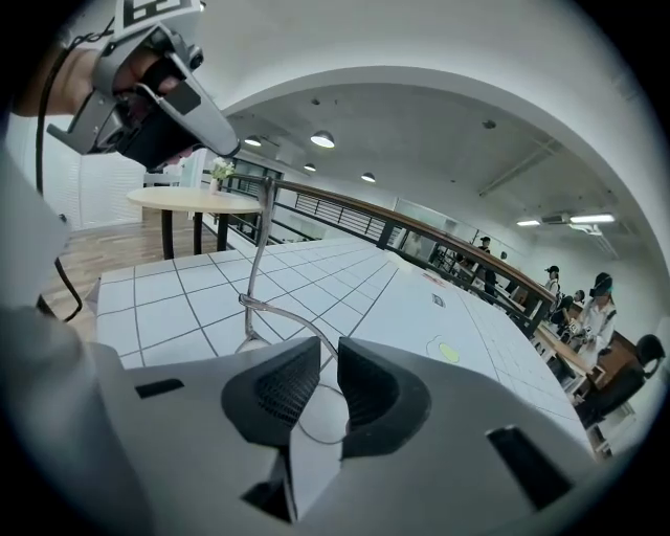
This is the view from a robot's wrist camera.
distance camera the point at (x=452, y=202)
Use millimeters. 3904 mm or so.
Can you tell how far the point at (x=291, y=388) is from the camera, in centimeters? Somewhere near 6.9 cm.
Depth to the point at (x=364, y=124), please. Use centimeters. About 283.8 cm from the camera.
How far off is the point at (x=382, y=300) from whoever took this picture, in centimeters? Looks like 33.1 cm.
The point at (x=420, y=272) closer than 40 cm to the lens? No
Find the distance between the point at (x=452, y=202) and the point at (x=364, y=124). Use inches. roughly 131.7 in
